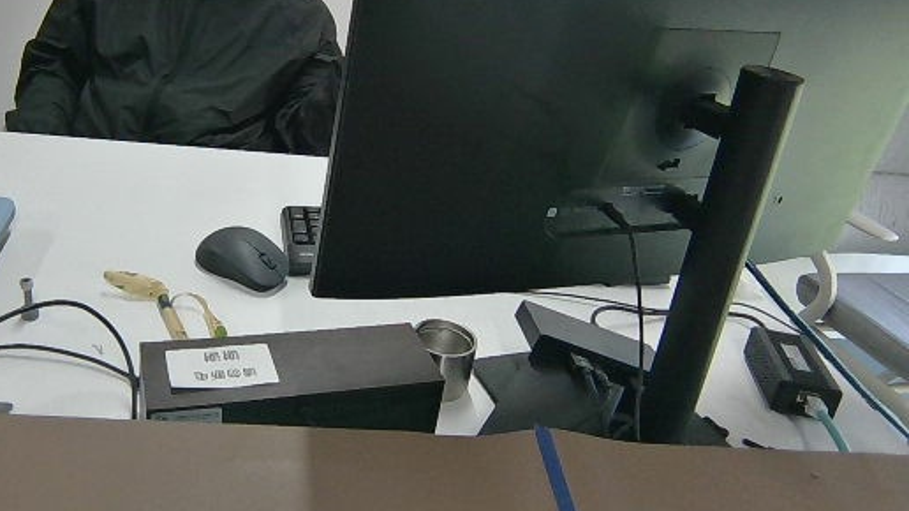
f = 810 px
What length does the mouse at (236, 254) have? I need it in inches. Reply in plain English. The maximum extent of the mouse at (236, 254) is roughly 3.7 inches.
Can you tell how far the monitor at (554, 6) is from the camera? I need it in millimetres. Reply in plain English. Along the camera's viewing axis, the monitor at (554, 6) is 522 millimetres out.
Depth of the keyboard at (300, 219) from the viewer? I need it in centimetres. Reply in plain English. The camera is separated from the keyboard at (300, 219) by 95.0 centimetres.
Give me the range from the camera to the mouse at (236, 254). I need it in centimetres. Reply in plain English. In this image, the depth of the mouse at (236, 254) is roughly 85.0 centimetres.
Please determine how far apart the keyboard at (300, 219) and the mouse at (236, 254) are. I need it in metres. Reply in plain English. The Euclidean distance from the keyboard at (300, 219) to the mouse at (236, 254) measures 0.122 metres.
